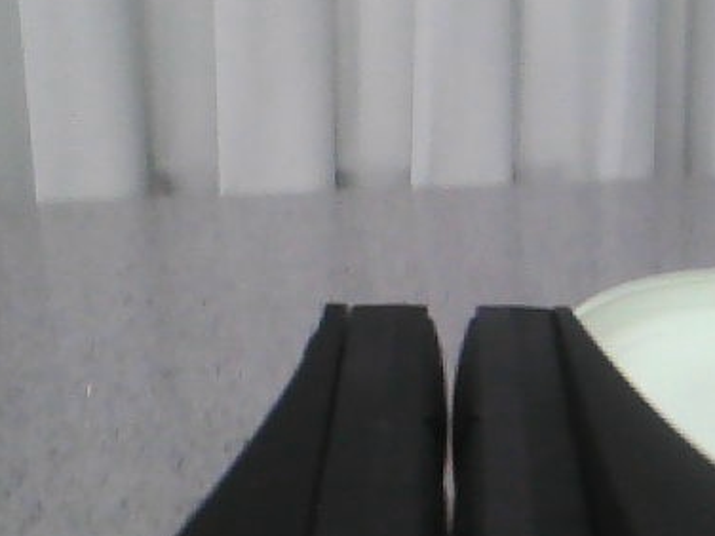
Prompt: Find the distance between point x=531, y=382 and the camera.
a. 7.0 inches b. 3.9 inches
Response: b

Prompt: Tell me how far it is between point x=531, y=109 and point x=377, y=493.
a. 53.6 inches b. 25.7 inches
Response: b

Prompt: Which lies at the greater depth: point x=377, y=493 or point x=333, y=132?
a. point x=377, y=493 b. point x=333, y=132
Response: b

Prompt: Could you estimate how far point x=571, y=508 is from the camera?
a. 1.6 inches b. 6.6 inches c. 13.5 inches d. 3.3 inches
Response: d

Prompt: Can you tell how far point x=386, y=19 is from the camera?
a. 64.6 inches b. 26.9 inches c. 100.1 inches d. 41.7 inches
Response: b

Prompt: Tell me how far into the scene point x=236, y=369 sits, measured from the camera.
a. 9.5 inches b. 16.9 inches c. 5.3 inches
Response: b

Prompt: what is distance of point x=531, y=109 to the camera
a. 17.1 inches b. 27.8 inches
Response: b

Prompt: Find the real distance, not the image one, between point x=333, y=132 and point x=531, y=382.
a. 73.2 inches b. 42.6 inches c. 24.8 inches d. 14.5 inches
Response: c

